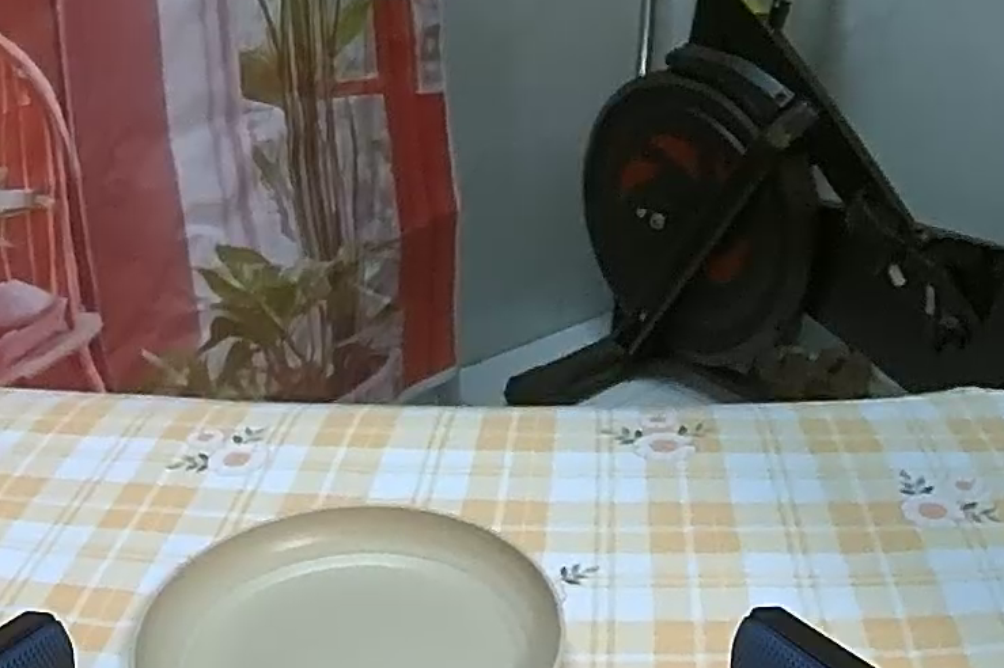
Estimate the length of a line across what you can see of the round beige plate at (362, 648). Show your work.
True size ~ 19.6 cm
Edge pixels: (132, 649), (560, 649)
Apparent size = 560 - 132 = 428 px
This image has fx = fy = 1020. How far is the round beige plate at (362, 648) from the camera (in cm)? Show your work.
Depth = focal length * true size / apparent size = 1020 * 19.6 / 428 = 46.7 cm
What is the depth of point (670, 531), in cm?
54.1
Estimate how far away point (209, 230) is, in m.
1.046
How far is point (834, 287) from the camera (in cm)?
136.6
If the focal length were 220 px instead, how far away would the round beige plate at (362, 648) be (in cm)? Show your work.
Depth = focal length * true size / apparent size = 220 * 19.6 / 428 = 10.1 cm
